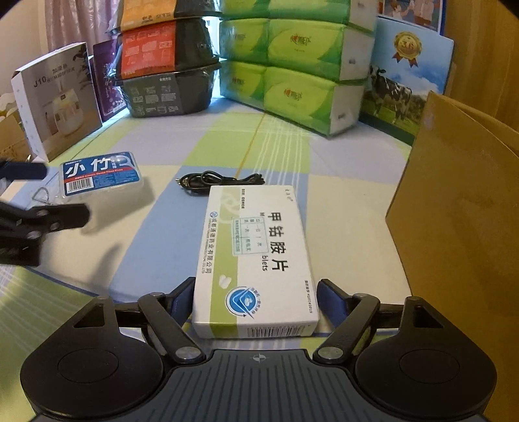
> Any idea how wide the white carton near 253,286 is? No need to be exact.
About 6 centimetres
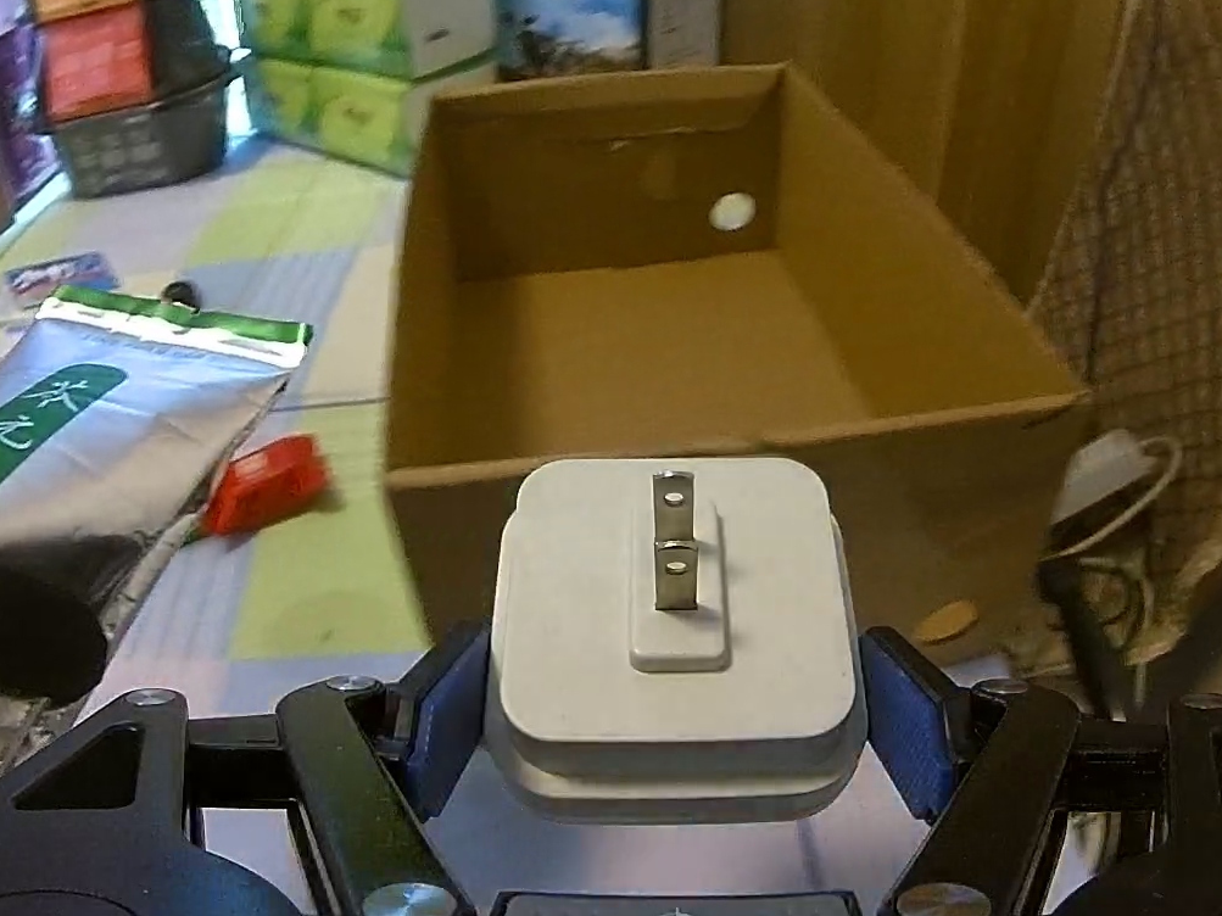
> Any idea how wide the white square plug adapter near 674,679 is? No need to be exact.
About 5 centimetres
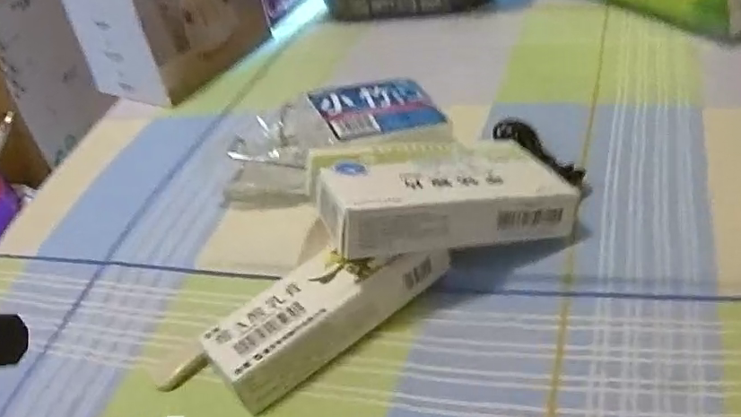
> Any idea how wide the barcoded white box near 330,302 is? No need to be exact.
About 5 centimetres
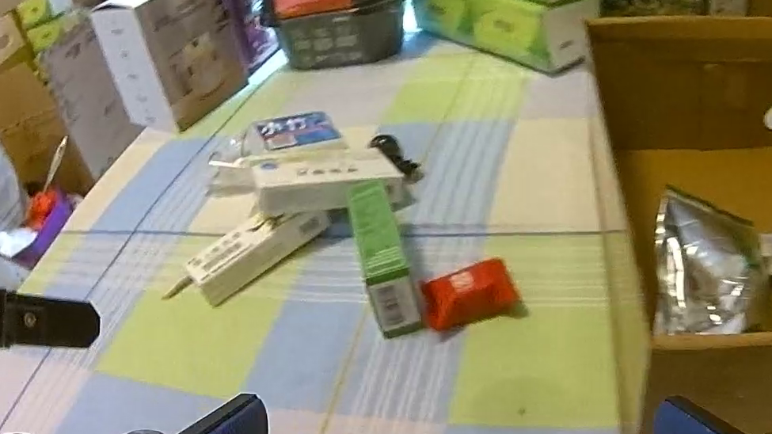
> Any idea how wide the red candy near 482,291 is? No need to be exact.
About 4 centimetres
